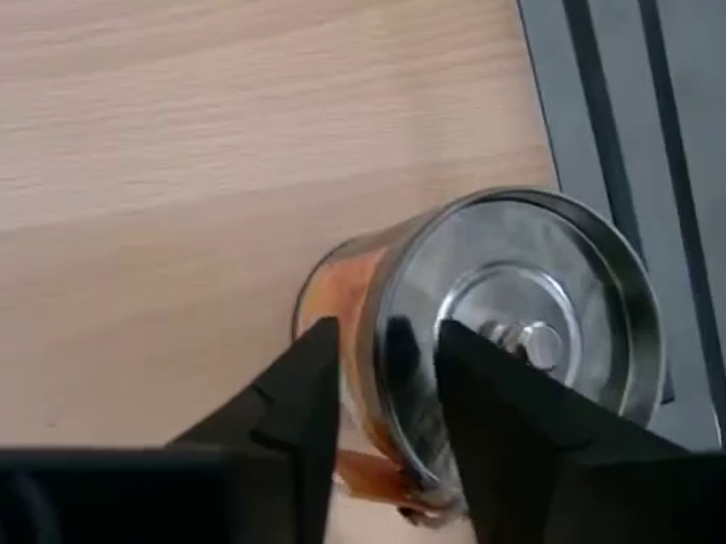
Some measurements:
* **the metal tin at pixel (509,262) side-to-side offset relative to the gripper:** Right: 2.4 centimeters
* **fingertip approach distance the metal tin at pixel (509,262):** 0.8 centimeters
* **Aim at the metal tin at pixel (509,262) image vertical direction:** Up
